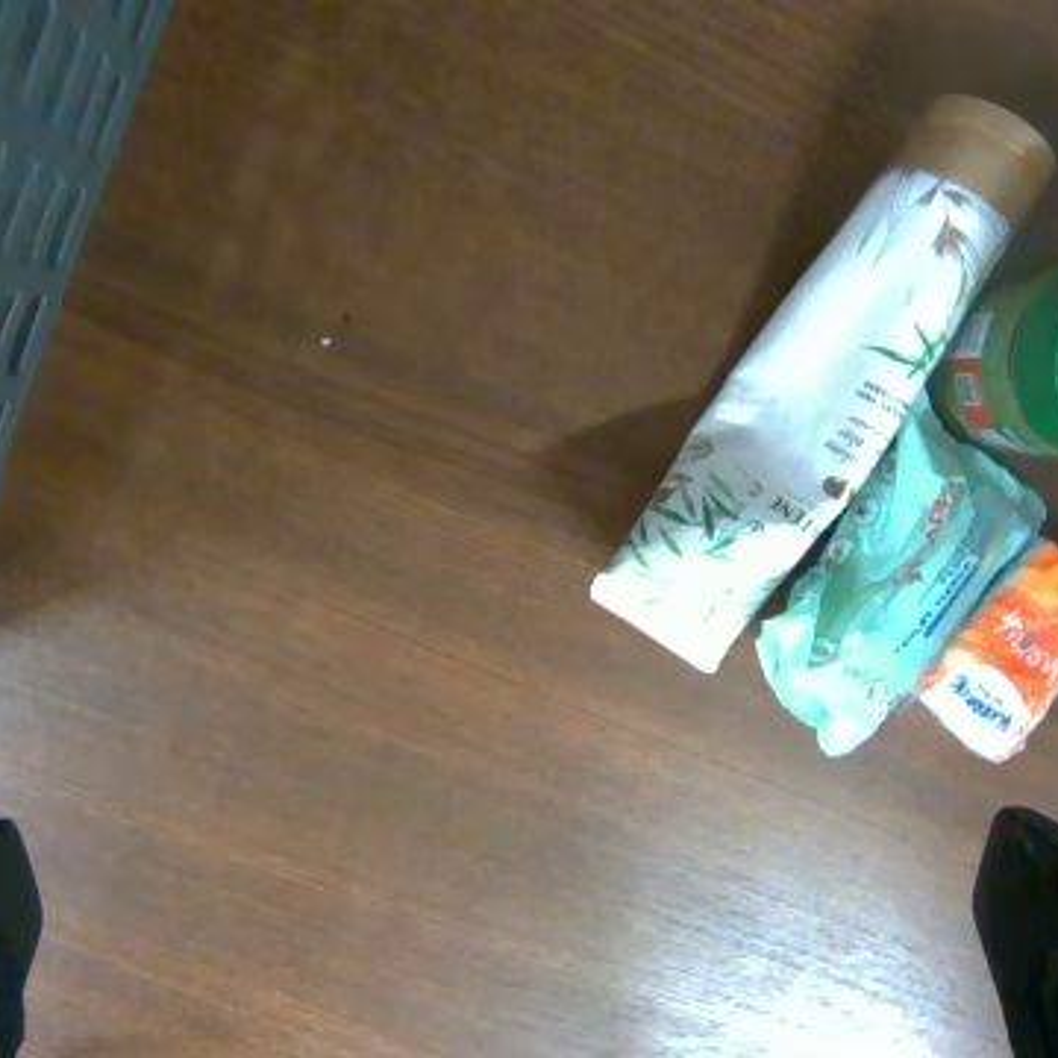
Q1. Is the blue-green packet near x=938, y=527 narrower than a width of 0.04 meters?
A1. No

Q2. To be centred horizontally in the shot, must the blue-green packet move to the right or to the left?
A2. Left

